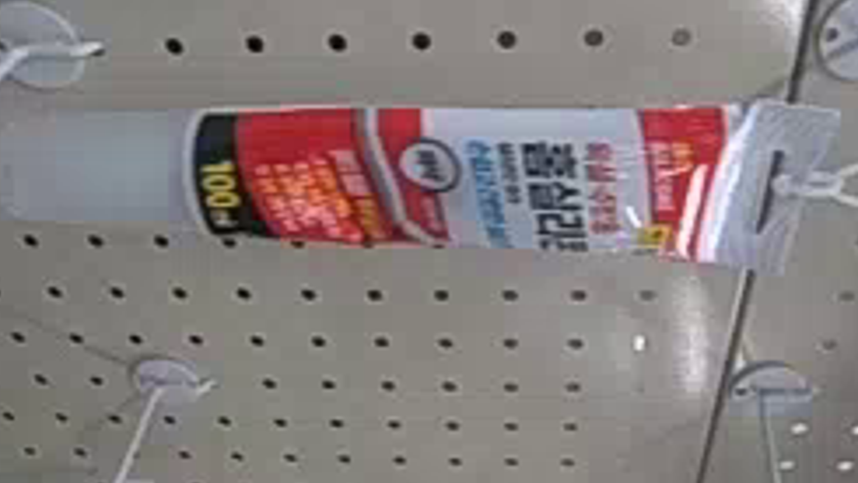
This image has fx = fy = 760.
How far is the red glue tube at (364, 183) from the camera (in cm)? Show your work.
Physical size ~ 19.2 cm
Edges: (1, 183), (765, 183)
Apparent size = 765 - 1 = 764 px
Depth = focal length * physical size / apparent size = 760 * 19.2 / 764 = 19.1 cm
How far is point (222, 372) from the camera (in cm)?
36.2
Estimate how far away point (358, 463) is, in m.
0.40
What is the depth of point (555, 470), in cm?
39.5
